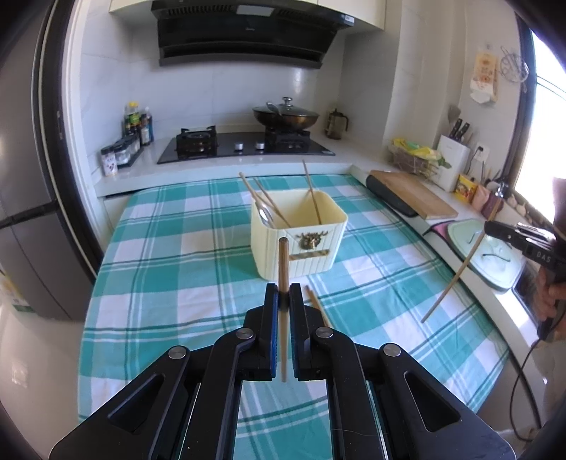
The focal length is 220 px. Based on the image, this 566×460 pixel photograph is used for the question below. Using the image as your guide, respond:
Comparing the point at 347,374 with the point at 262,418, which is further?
the point at 262,418

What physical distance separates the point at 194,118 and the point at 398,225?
3.766 ft

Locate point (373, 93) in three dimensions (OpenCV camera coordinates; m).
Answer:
(0.483, -0.732, 0.889)

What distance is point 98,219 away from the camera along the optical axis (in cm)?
59.6

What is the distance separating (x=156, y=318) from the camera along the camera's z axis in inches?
12.39

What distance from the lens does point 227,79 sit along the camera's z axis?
3.156ft

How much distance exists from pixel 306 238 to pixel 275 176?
0.486 meters

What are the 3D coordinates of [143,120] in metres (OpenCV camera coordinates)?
(-0.711, -0.588, 0.855)

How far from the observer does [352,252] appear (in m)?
0.504

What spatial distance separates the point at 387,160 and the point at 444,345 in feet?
3.067

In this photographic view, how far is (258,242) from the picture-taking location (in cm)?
40.5

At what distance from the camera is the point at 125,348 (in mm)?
256

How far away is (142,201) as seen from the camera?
1.953 ft

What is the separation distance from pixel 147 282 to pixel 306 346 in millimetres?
410

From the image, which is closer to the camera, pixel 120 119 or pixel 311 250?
pixel 311 250

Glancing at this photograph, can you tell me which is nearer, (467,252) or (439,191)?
(467,252)

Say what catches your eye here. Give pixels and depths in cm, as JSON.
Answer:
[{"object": "cream utensil box", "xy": [300, 234], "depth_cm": 35.7}, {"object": "lidded wok", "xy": [284, 117], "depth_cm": 83.1}, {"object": "wooden chopstick", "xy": [282, 264], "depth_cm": 13.9}]

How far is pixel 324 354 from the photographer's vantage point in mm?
69
